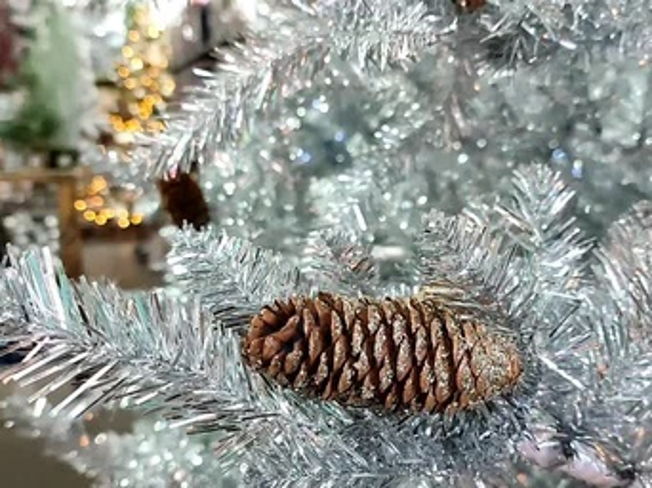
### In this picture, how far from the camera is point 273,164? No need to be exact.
29 in.

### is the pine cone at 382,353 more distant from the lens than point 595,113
No.

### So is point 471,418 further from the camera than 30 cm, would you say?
Yes.

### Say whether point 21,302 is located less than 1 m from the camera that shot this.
Yes.

